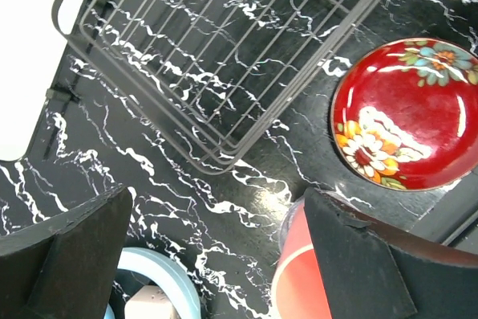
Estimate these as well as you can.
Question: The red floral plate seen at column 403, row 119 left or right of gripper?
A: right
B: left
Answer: A

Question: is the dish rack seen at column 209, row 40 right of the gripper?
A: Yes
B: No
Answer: B

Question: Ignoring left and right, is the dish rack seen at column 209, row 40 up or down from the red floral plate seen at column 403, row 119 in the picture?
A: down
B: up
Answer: B

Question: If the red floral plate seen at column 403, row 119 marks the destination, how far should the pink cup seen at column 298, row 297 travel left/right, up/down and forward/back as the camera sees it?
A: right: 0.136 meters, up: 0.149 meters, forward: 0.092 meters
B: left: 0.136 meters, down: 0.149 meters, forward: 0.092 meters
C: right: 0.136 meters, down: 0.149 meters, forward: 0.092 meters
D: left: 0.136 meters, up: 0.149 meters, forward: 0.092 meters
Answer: A

